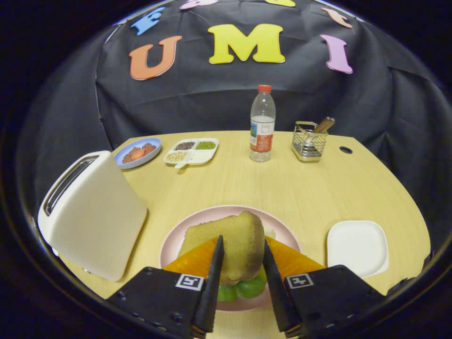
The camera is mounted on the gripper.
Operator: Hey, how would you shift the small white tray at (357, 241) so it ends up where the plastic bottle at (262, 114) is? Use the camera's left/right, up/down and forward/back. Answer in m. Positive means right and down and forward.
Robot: [-0.165, -0.309, 0.150]
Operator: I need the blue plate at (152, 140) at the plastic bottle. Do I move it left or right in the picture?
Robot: right
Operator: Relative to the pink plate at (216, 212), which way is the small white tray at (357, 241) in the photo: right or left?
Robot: right
